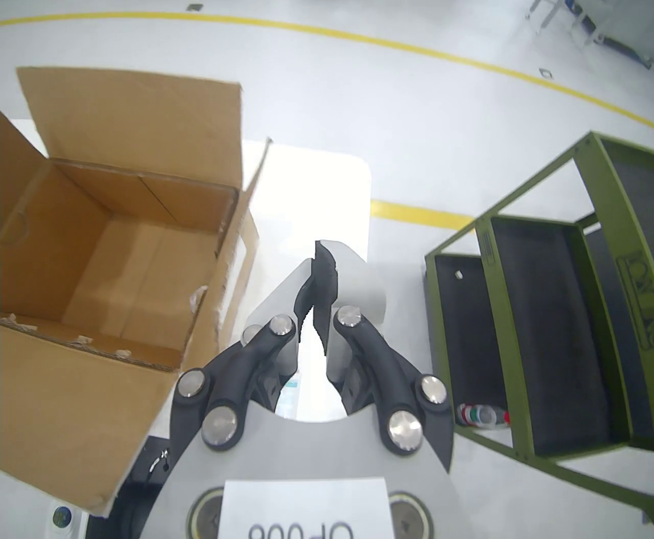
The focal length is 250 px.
Compare the spot at [551, 180] with the spot at [494, 388]: which one is closer to the camera?
Answer: Pretty sure it's the spot at [494, 388].
Please estimate how far the spot at [525, 406] lies from the spot at [125, 138]. A rough figure will do.
Answer: Estimated: 94 centimetres.
Give me the depth of the spot at [525, 406]. A rough figure will do.
Answer: I'd estimate 55 centimetres.
Looking at this photo, what's the depth of the spot at [496, 211]? A rough figure will do.
Answer: Around 70 centimetres.
The spot at [563, 71] — depth? A rough figure will do.
Answer: It's roughly 190 centimetres from the lens.
Which lies at a shorter distance from the camera: the spot at [372, 27] or the spot at [125, 138]?
Answer: I'd say the spot at [125, 138].
